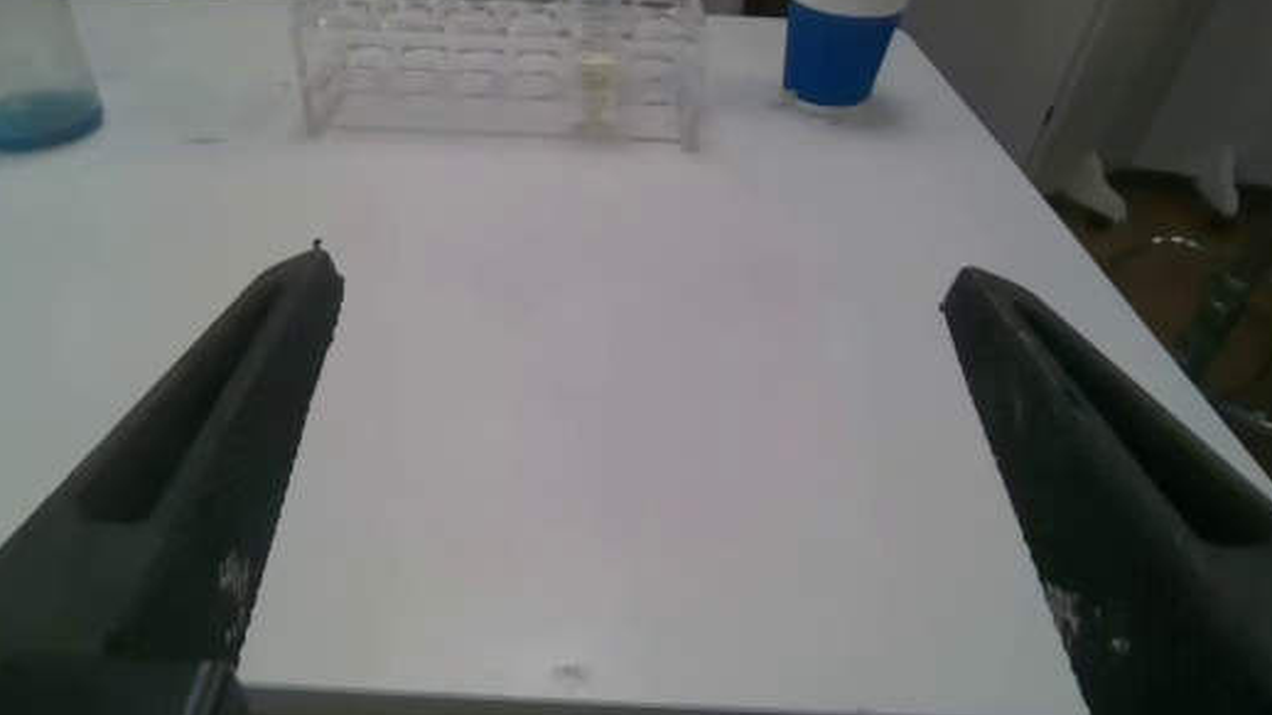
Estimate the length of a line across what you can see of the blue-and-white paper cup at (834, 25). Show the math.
Real span ≈ 6.4 cm
Endpoints: (789, 10), (887, 43)
Span in pixels = √((887 - 789)² + (43 - 10)²) = 103 px
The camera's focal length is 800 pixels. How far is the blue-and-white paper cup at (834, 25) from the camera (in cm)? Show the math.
Depth = focal length × real span / span in pixels = 800 × 6.4 / 103 = 49.7 cm
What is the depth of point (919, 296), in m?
0.380
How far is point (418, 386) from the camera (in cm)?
32.3
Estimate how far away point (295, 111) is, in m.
0.510
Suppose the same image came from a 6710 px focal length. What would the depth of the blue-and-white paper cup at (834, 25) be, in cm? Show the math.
Depth = focal length × real span / span in pixels = 6710 × 6.4 / 103 = 416.9 cm
